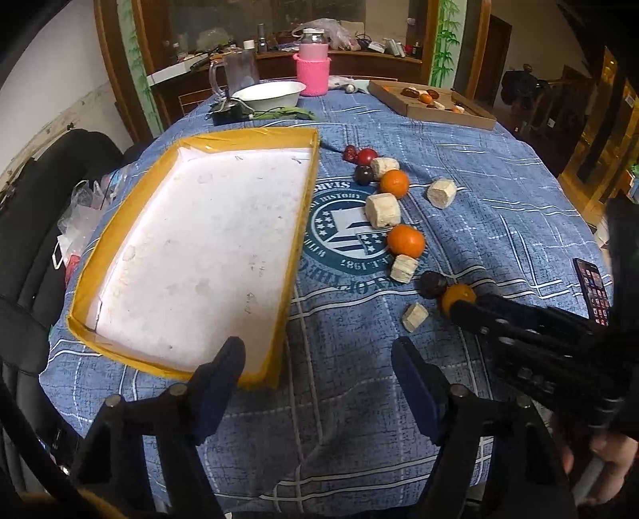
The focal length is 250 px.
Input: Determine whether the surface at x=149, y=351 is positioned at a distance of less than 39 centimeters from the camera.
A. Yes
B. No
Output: A
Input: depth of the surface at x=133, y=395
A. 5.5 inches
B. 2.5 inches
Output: A
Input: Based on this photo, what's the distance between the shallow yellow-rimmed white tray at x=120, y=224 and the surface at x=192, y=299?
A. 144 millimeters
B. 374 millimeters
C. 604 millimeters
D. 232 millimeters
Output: A
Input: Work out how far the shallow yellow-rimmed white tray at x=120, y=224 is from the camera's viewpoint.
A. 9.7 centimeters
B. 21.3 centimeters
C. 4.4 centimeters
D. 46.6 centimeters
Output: B
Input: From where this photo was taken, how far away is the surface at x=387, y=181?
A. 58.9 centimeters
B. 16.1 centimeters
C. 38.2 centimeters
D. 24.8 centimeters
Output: D
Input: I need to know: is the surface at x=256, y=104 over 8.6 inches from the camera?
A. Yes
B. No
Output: A
